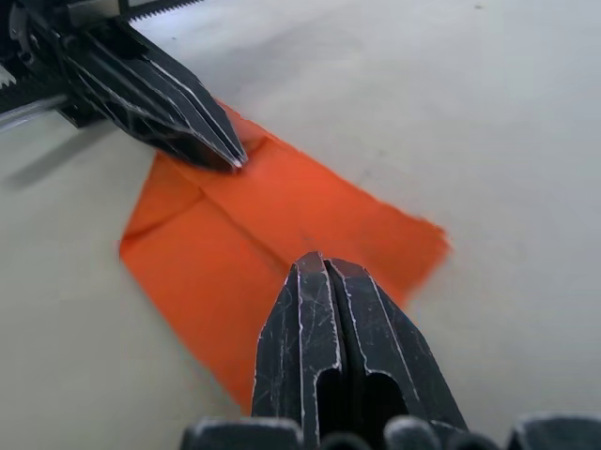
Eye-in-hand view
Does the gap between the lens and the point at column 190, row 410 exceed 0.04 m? Yes
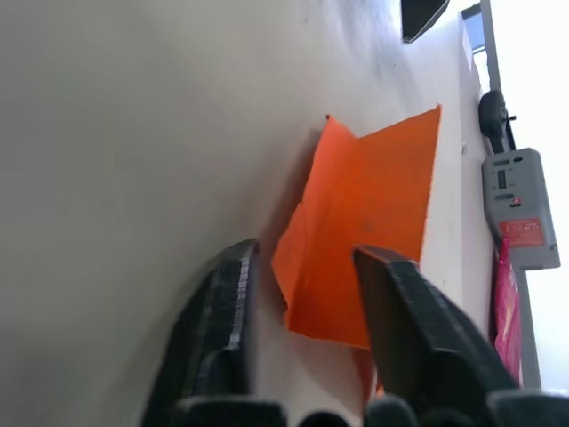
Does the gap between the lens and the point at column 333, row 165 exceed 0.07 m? Yes
